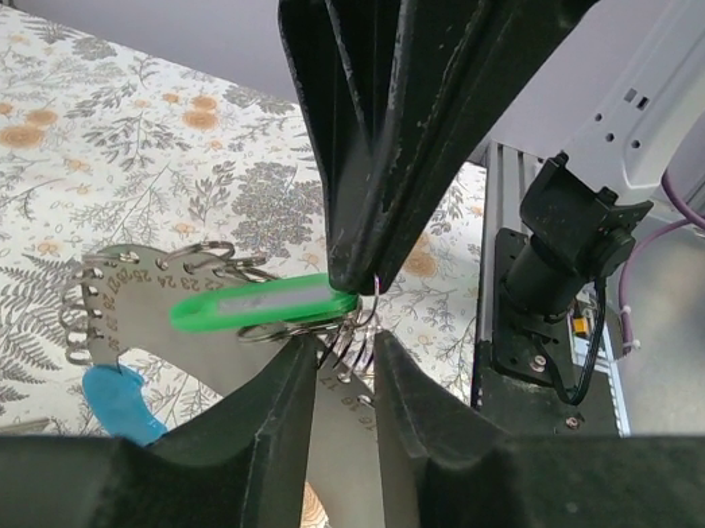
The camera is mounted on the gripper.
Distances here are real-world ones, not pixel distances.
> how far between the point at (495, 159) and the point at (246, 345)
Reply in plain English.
The point at (246, 345) lies at a distance from the point at (495, 159) of about 626 mm.
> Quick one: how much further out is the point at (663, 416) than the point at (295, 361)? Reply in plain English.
Along the depth axis, the point at (663, 416) lies beyond the point at (295, 361) by 325 mm.
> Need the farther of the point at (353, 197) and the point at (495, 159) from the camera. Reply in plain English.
Depth comparison of the point at (353, 197) and the point at (495, 159): the farther is the point at (495, 159).
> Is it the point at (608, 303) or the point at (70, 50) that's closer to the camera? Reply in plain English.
Comparing the point at (608, 303) and the point at (70, 50), the smaller distance from the camera belongs to the point at (608, 303).
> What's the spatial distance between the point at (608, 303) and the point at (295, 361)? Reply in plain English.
From the point at (608, 303) to the point at (295, 361) it is 504 mm.
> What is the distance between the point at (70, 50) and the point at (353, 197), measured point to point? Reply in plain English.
The direct distance between the point at (70, 50) and the point at (353, 197) works out to 683 mm.
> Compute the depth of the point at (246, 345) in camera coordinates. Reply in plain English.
Looking through the camera, the point at (246, 345) is about 149 mm away.
